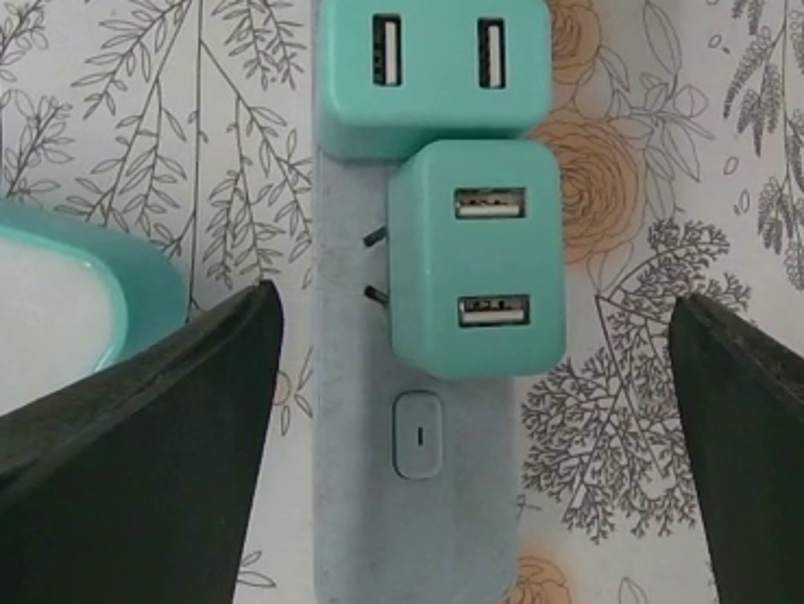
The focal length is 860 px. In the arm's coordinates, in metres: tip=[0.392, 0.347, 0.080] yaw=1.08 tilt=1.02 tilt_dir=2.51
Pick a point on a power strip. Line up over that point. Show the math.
Power strip: at (404, 548)
Going straight down, the gripper lands at: (473, 311)
Gap right in the image: about -0.006 m
Gap up in the image: about -0.050 m
Image right, in the arm's axes = (cos(yaw), sin(yaw)) = (cos(1.08), sin(1.08)) = (0.471, 0.882)
Image up, in the arm's axes = (-sin(yaw), cos(yaw)) = (-0.882, 0.471)
Move = gap right * image right + gap up * image up = -0.006 * (0.471, 0.882) + (-0.050) * (-0.882, 0.471) = (0.041, -0.029) m
Target = tip + move = (0.392, 0.347) + (0.041, -0.029) = (0.433, 0.318) m
Length of the move = sqrt(0.041^2 + (-0.029)^2) = 0.050 m
Lined up before the move (within 0.02 m)? 0.050 >= 0.02, so no
